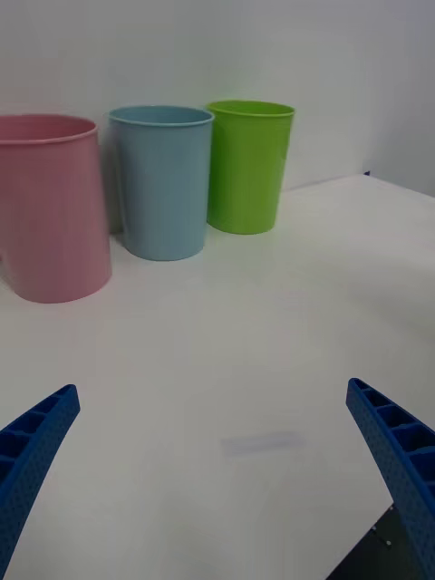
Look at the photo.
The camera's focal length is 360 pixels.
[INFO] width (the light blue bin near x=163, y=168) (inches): 6
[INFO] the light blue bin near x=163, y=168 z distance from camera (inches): 21
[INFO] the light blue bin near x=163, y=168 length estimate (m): 0.26
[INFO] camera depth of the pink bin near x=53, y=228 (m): 0.45
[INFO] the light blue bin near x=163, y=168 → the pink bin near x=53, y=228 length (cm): 18
